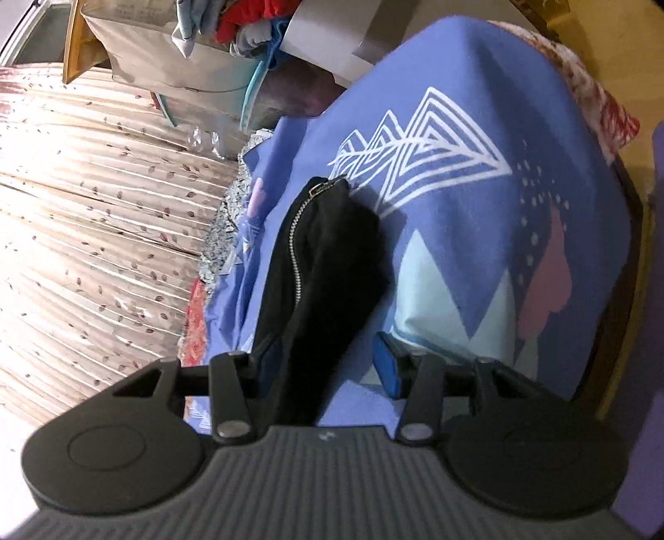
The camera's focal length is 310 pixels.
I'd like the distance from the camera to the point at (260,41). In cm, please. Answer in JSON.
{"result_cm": 31.8}
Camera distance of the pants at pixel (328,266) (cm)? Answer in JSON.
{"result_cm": 15.0}
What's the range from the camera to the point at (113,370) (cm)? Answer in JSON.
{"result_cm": 136.6}
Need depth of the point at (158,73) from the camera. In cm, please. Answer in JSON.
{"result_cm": 37.6}
